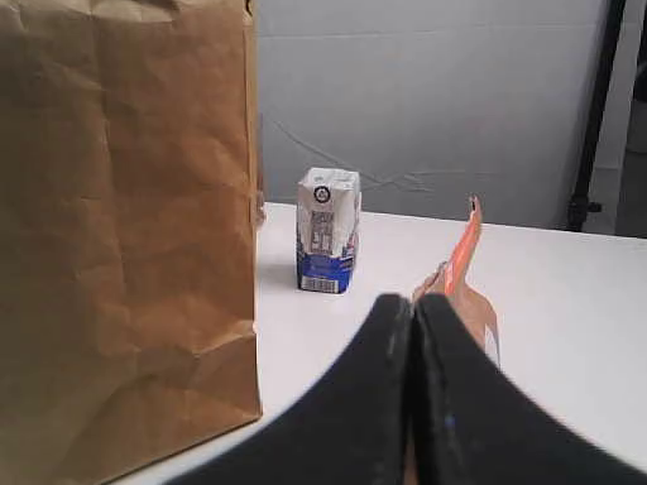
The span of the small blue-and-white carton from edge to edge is 2.0 inches.
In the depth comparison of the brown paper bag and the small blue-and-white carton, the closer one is the brown paper bag.
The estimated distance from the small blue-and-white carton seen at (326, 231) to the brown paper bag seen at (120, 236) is 8.9 inches.
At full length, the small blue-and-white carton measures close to 4.2 inches.
